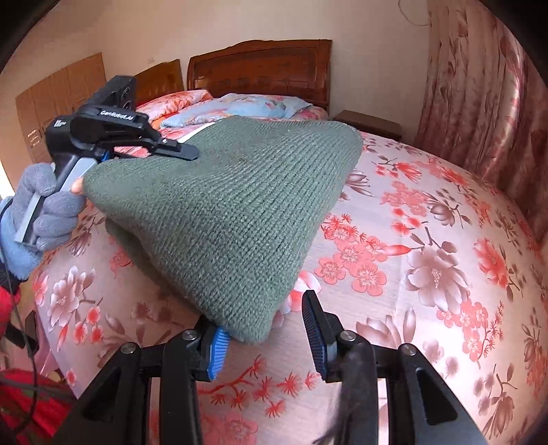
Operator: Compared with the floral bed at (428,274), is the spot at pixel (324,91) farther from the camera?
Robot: Yes
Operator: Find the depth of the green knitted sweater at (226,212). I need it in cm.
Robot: 9.6 centimetres
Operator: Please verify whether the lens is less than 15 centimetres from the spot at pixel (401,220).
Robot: No
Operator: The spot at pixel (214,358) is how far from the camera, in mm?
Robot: 71 millimetres
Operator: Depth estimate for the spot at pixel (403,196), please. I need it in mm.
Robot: 221 millimetres
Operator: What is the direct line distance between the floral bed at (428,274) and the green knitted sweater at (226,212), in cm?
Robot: 17.4 centimetres
